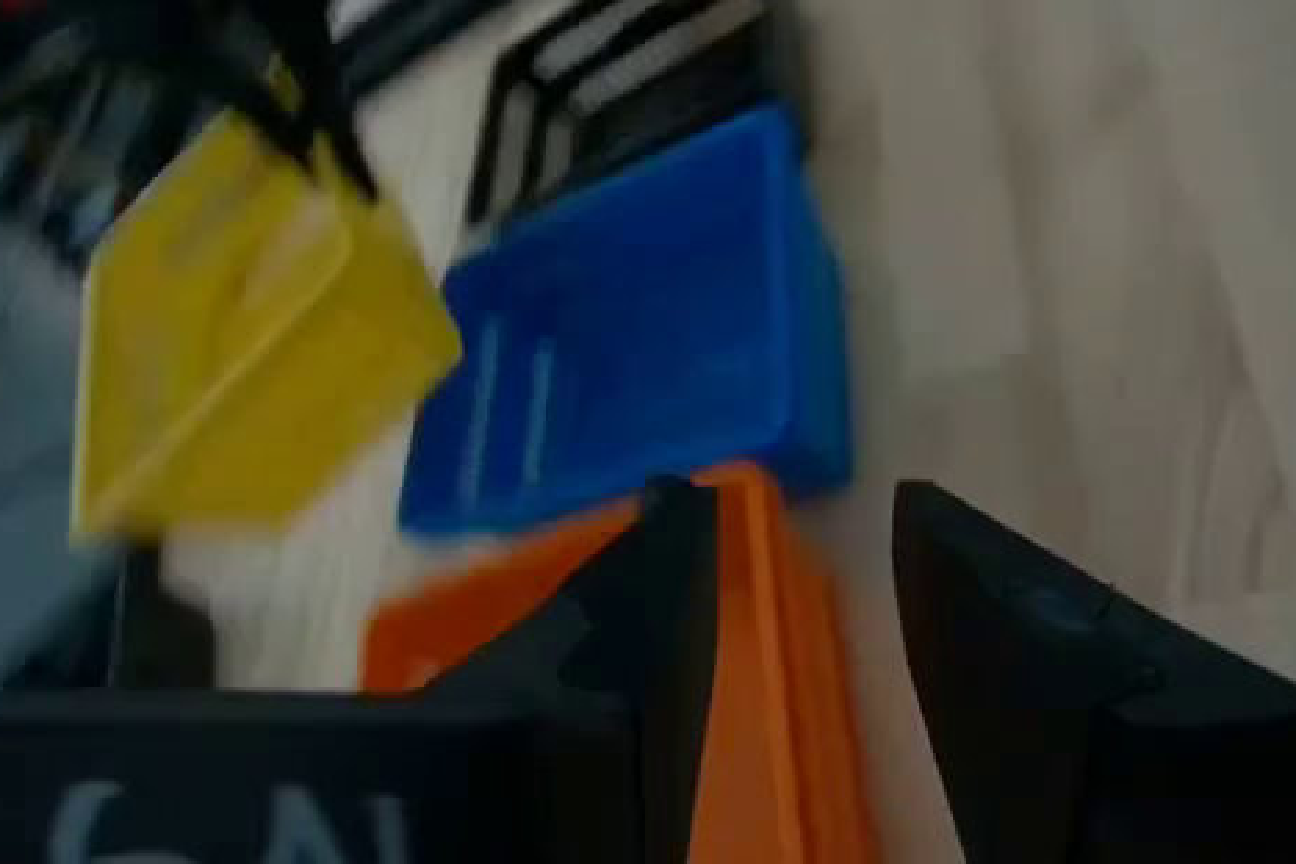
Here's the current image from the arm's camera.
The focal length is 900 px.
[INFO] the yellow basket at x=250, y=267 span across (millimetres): 124
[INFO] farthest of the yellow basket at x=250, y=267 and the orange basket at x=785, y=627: yellow basket
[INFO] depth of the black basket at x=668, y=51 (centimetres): 42.6
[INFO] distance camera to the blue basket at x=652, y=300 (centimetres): 34.9
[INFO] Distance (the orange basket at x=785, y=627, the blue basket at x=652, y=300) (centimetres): 17.4
